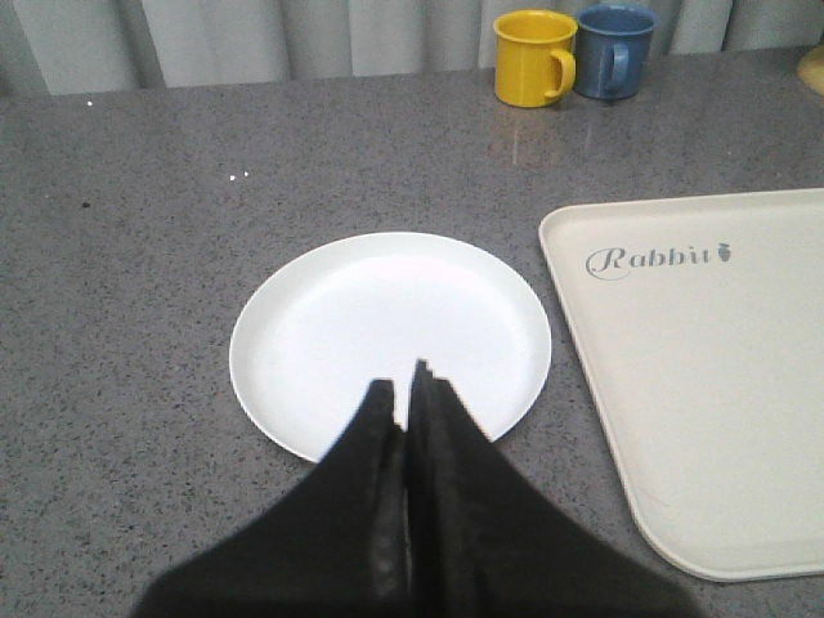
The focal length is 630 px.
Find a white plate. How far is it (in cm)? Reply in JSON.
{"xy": [365, 305], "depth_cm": 41.4}
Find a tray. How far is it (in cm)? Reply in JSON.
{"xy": [690, 295], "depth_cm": 40.2}
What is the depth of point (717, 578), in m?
0.270
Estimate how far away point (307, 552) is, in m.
0.064
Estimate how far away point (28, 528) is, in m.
0.308
